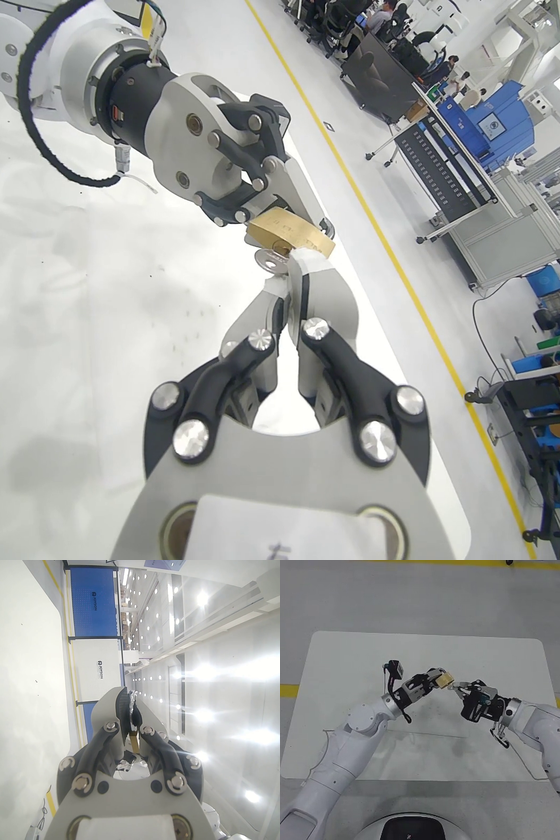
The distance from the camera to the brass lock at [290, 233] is 0.16 meters.
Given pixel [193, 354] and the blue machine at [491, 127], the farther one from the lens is the blue machine at [491, 127].
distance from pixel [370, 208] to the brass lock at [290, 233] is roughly 2.48 meters
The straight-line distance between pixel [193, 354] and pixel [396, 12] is 5.89 meters.
